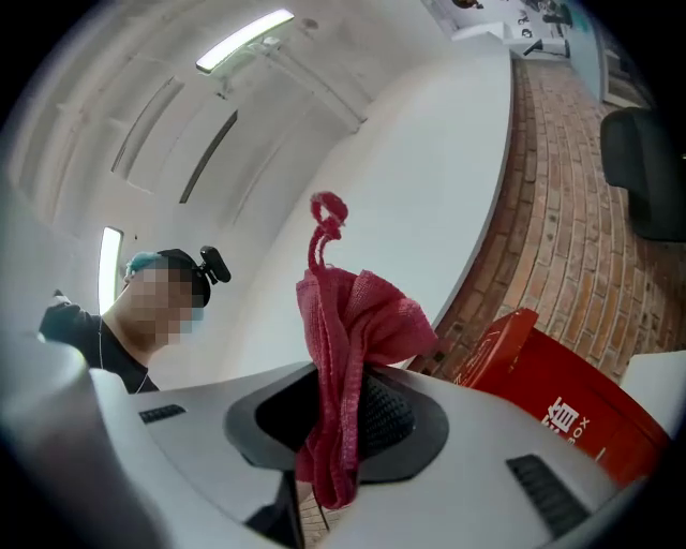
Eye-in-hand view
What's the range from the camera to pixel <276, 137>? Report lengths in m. 1.358m
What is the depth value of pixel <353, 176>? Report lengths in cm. 101.8cm
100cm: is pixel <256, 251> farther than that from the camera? yes
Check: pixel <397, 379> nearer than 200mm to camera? yes
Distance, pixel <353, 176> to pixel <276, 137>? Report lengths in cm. 120.9cm
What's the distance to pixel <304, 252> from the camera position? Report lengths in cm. 111.1cm
